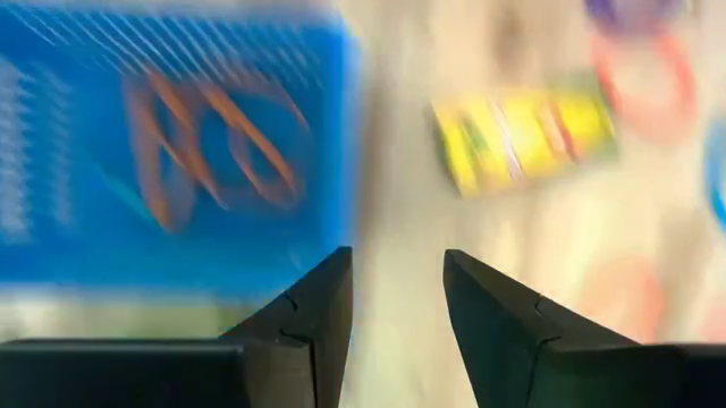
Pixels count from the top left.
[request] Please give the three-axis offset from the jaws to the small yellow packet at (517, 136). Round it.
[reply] right by 3 in; up by 1 in; forward by 4 in
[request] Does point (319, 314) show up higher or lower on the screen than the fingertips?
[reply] lower
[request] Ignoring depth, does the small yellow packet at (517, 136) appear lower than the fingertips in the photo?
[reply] no
